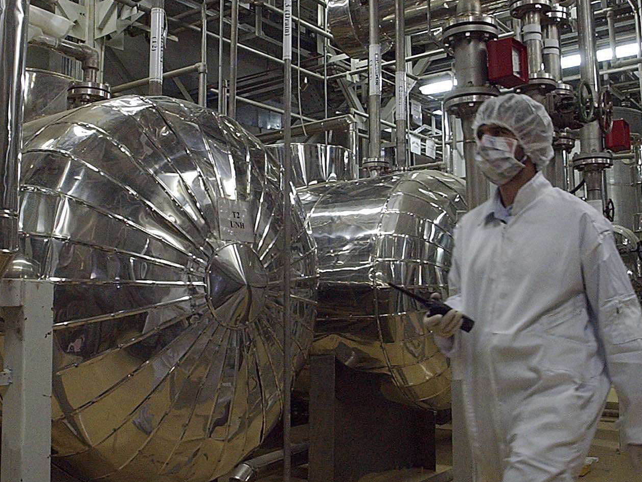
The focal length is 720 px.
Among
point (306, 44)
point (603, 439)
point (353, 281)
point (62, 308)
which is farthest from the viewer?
point (306, 44)

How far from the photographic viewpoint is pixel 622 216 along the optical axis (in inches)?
322

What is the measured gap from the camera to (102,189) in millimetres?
1733

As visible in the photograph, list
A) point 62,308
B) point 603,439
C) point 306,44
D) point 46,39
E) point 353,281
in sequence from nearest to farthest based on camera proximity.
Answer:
point 62,308
point 46,39
point 353,281
point 603,439
point 306,44

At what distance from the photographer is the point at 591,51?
11.0 ft

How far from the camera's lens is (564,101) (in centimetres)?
268

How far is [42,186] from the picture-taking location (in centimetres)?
168

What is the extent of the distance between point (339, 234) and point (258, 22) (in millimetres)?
3425

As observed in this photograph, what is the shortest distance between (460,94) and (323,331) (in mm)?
1346

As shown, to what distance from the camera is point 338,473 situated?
10.9 ft

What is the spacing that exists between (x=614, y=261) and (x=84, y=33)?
4478mm

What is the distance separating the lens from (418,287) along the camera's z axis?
306cm

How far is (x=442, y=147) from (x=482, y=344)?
528cm

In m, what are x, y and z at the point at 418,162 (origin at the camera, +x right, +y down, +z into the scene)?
(0.93, -0.76, 7.08)

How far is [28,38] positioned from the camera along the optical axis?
163cm

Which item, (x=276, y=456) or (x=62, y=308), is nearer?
(x=62, y=308)

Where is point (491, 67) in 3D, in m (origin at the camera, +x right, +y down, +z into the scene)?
(0.51, -0.52, 2.22)

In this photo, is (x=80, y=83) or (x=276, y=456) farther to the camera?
(x=276, y=456)

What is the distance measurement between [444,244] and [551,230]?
1.42m

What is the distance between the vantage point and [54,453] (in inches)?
68.2

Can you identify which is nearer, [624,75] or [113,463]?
[113,463]

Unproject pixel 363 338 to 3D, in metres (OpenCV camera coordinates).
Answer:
(0.18, 0.42, 3.11)

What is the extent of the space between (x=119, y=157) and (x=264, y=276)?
526 mm
